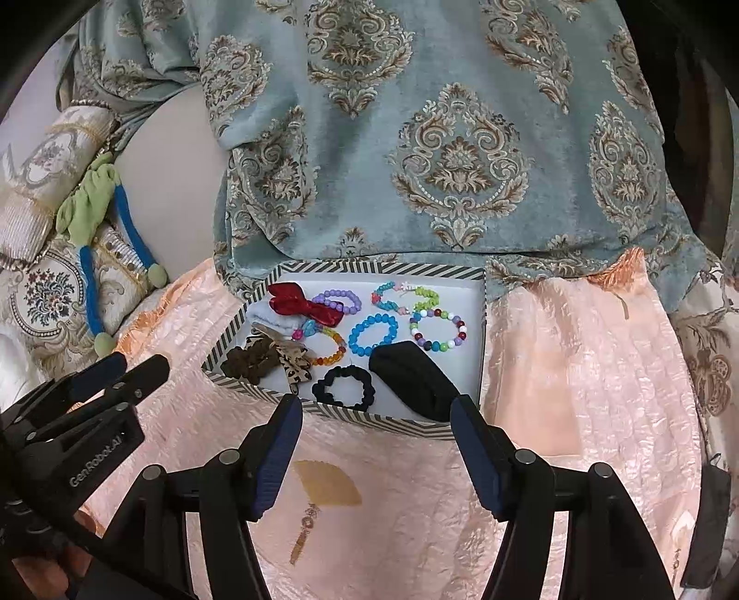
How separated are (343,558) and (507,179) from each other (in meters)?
0.491

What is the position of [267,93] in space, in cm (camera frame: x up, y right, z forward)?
(42.3, -18.9, 35.6)

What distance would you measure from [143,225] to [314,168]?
2.052 feet

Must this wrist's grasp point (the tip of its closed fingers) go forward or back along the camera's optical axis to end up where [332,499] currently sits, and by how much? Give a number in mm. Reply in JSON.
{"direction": "forward", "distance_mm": 89}

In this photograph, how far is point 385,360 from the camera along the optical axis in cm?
28.1

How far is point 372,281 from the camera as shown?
0.427 metres

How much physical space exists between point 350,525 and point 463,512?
3.70 inches

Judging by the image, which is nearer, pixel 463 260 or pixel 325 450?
pixel 325 450

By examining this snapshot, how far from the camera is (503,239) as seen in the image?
1.253 feet

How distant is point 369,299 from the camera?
0.404 metres

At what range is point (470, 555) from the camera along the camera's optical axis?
158mm

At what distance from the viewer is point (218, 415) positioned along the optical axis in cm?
29.9

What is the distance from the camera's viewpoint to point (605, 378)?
0.783 ft

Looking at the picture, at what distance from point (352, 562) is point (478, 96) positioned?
0.574m

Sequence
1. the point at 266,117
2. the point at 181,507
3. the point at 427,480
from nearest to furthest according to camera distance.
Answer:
the point at 181,507 < the point at 427,480 < the point at 266,117

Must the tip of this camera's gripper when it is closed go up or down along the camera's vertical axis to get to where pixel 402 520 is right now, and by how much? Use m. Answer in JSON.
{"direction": "down", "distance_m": 0.122}

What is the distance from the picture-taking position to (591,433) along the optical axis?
203 mm

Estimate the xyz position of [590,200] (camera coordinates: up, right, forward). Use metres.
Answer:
(0.195, 0.335, 0.307)

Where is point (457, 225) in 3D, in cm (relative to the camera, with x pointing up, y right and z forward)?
(15.4, 12.8, 39.4)

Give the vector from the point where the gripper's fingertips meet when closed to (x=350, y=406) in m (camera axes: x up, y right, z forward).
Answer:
(-0.046, -0.024, 0.159)

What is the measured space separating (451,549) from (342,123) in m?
0.534

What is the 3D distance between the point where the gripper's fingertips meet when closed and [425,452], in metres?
0.143

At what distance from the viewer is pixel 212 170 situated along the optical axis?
0.474 meters

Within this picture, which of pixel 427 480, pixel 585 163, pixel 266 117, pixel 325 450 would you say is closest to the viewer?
pixel 427 480

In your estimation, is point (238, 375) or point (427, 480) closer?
point (427, 480)

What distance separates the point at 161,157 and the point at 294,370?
0.656 m

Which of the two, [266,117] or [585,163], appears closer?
[585,163]
